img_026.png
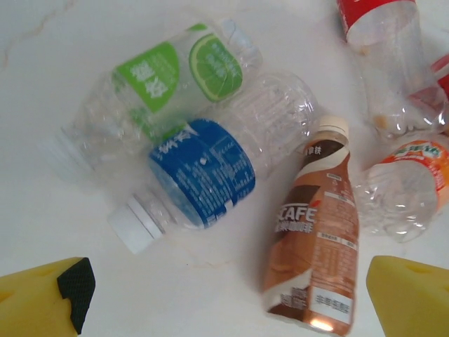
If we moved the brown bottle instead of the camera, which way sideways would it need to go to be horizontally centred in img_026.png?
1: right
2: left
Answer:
2: left
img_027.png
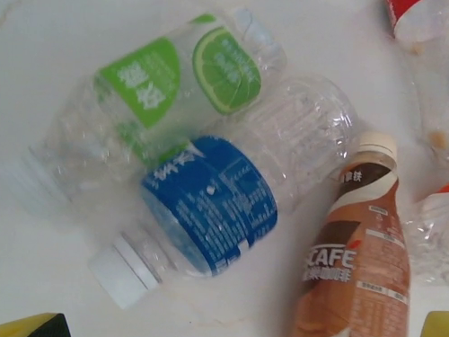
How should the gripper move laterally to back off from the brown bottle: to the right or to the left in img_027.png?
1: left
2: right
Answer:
1: left
